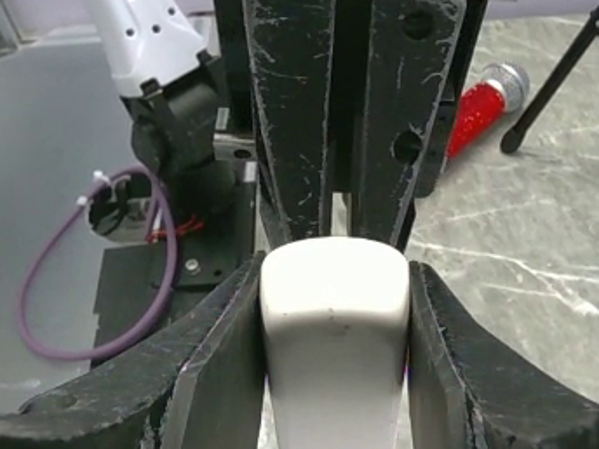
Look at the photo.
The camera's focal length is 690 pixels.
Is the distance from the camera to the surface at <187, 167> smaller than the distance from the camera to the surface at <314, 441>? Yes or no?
No.
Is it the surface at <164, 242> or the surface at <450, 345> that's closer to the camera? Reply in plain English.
Of the two, the surface at <164, 242> and the surface at <450, 345>, the one nearest the camera is the surface at <450, 345>.
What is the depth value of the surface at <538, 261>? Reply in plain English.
From the lens, the surface at <538, 261> is about 555 mm away.
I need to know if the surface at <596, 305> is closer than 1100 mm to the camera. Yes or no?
Yes.
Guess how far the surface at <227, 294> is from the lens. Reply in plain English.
The camera sees the surface at <227, 294> at a depth of 125 mm.
